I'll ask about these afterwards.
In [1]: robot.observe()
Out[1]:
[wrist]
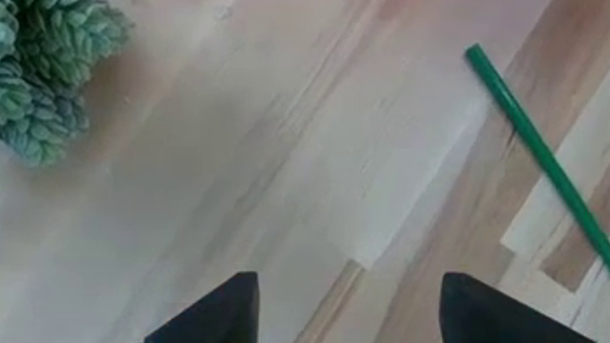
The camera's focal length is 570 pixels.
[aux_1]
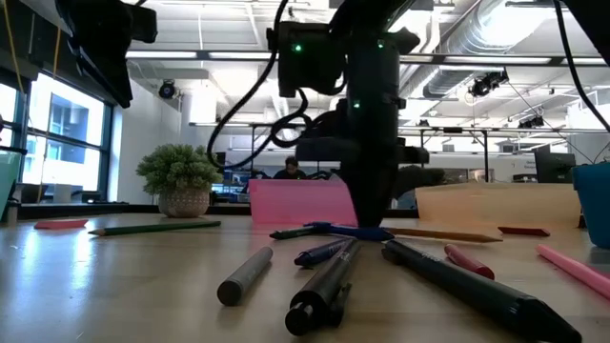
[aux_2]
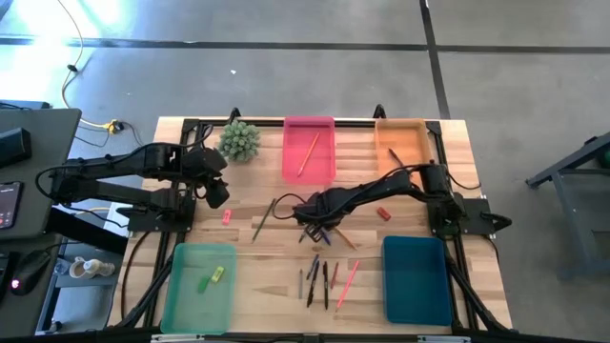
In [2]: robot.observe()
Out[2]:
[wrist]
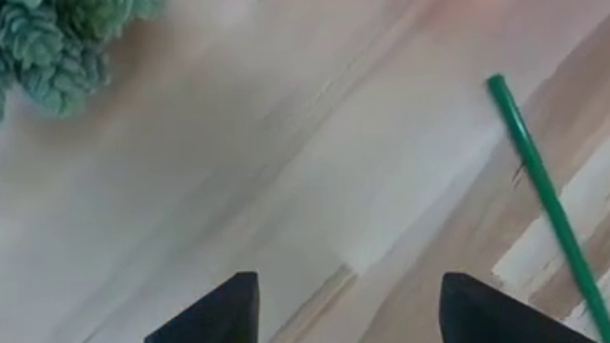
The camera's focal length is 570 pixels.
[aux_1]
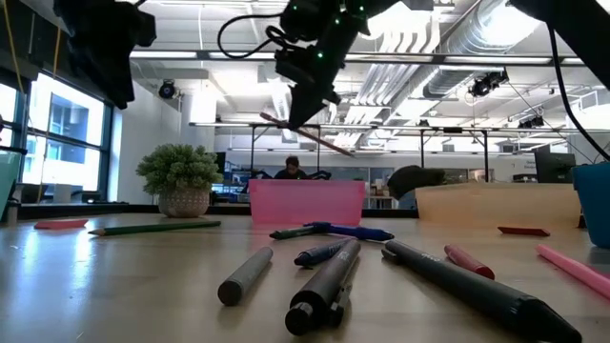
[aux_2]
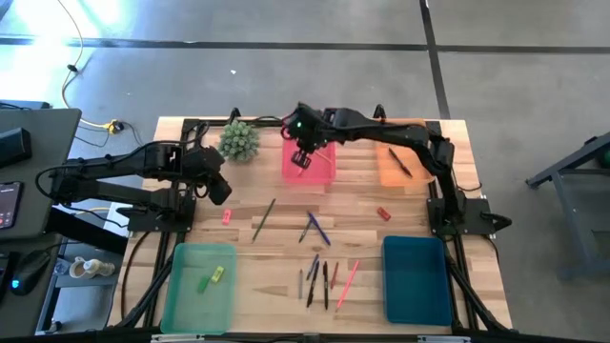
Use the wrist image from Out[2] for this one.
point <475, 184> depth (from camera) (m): 0.284
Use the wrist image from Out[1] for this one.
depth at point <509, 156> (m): 0.283
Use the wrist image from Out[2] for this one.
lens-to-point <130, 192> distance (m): 0.274
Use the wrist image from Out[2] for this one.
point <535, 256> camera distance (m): 0.280
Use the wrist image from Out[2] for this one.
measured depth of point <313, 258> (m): 0.274
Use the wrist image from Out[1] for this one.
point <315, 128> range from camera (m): 0.286
